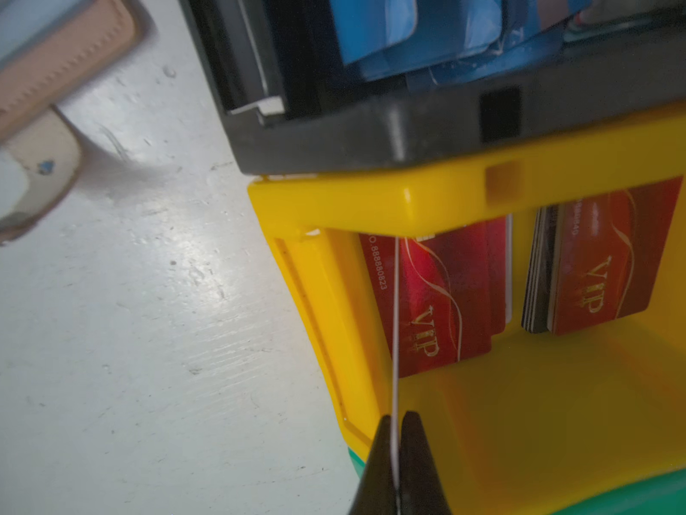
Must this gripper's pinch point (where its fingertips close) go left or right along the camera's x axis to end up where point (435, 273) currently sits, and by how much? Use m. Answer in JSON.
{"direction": "right", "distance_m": 0.030}

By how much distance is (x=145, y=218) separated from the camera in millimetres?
128

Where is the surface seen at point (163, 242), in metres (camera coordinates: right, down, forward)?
(-0.074, -0.006, 0.132)

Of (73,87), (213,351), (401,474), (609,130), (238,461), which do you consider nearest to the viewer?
(609,130)

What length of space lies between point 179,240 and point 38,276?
0.188ft

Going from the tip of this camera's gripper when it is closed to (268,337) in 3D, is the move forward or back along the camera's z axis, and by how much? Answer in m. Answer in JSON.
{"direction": "forward", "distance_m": 0.060}

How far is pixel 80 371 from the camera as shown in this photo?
153mm

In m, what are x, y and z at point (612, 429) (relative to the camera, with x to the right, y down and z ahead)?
(0.109, 0.065, 0.102)

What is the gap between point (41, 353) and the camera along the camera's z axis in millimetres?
148

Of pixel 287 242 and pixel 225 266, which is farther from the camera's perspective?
pixel 225 266

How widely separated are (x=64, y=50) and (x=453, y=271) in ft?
0.509

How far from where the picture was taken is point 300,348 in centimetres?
15.6

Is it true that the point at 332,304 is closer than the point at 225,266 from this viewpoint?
Yes

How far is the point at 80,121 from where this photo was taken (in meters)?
0.114

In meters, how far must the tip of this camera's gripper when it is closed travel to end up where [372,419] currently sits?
0.016

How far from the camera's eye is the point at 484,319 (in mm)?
136

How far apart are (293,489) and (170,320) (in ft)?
0.465

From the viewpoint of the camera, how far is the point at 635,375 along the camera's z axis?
0.114m

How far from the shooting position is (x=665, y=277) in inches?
4.80

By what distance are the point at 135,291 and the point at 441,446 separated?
0.486ft

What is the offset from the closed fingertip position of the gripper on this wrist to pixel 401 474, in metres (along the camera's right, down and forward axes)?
(0.002, -0.004, -0.025)

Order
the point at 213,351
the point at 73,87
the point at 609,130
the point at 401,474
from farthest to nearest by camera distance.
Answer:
the point at 213,351, the point at 73,87, the point at 401,474, the point at 609,130

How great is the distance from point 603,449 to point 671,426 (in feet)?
0.095

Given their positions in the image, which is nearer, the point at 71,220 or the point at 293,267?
the point at 293,267

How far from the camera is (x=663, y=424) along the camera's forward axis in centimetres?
9.7

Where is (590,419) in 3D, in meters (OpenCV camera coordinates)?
(0.104, 0.063, 0.107)

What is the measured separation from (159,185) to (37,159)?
1.48 inches
